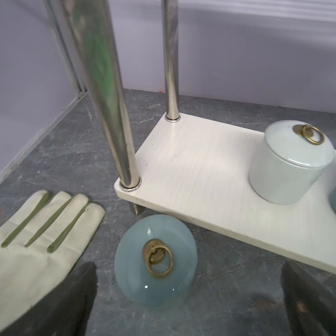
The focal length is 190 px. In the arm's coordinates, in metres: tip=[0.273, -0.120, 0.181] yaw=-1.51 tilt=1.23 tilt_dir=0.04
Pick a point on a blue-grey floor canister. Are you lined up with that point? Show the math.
Blue-grey floor canister: pixel (155, 260)
Going straight down, the gripper lands at: (175, 320)
Gap right in the image ≈ -0.022 m
Gap up in the image ≈ 0.031 m
Image right, in the arm's axes = (cos(yaw), sin(yaw)) = (cos(-1.51), sin(-1.51)) = (0.061, -0.998)
Image up, in the arm's axes = (-sin(yaw), cos(yaw)) = (0.998, 0.061)
Move = gap right × image right + gap up × image up = -0.022 × (0.061, -0.998) + 0.031 × (0.998, 0.061) = (0.030, 0.024) m
Target = tip + move = (0.273, -0.120) + (0.030, 0.024) = (0.303, -0.096) m
Length of the move = √(0.030² + 0.024²) = 0.038 m
Lined up (within 0.02 m)? 0.038 ≥ 0.02, so no
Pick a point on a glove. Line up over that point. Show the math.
Glove: pixel (10, 261)
Going straight down, the gripper lands at: (175, 320)
Gap right in the image ≈ -0.215 m
Gap up in the image ≈ 0.053 m
Image right, in the arm's axes = (cos(yaw), sin(yaw)) = (cos(-1.51), sin(-1.51)) = (0.061, -0.998)
Image up, in the arm's axes = (-sin(yaw), cos(yaw)) = (0.998, 0.061)
Move = gap right × image right + gap up × image up = -0.215 × (0.061, -0.998) + 0.053 × (0.998, 0.061) = (0.040, 0.218) m
Target = tip + move = (0.273, -0.120) + (0.040, 0.218) = (0.313, 0.098) m
Length of the move = √(0.040² + 0.218²) = 0.222 m
Lined up before the move (within 0.02 m)? 0.222 ≥ 0.02, so no
